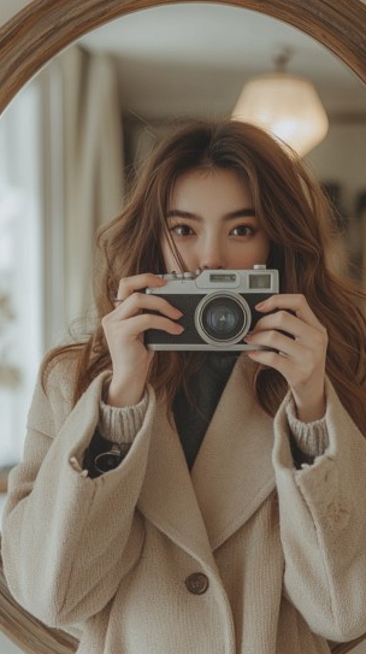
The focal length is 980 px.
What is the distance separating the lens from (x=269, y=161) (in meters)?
1.26

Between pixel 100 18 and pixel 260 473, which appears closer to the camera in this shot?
pixel 260 473

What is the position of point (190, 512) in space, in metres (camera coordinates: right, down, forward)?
(0.01, 0.21, 1.12)

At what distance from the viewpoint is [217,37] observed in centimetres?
137

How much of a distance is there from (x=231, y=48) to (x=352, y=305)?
0.39 metres

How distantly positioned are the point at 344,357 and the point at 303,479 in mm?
324

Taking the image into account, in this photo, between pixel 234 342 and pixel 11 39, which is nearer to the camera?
pixel 234 342

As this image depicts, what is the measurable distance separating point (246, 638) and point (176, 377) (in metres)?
0.33

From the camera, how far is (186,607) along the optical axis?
111cm

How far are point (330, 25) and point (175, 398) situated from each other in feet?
1.85

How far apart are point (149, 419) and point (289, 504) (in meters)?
0.18

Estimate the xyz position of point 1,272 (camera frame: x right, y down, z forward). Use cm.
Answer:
(-25, -8, 140)

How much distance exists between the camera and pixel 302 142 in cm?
133

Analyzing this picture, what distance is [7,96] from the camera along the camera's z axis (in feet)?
4.57

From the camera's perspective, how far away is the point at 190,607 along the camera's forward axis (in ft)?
3.66

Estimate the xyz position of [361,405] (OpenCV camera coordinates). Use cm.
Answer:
(23, 10, 128)

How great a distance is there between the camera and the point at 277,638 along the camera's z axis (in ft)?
3.73

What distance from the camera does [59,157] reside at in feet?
4.52

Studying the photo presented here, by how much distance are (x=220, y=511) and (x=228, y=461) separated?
0.06 meters

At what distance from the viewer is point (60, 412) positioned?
1223 mm
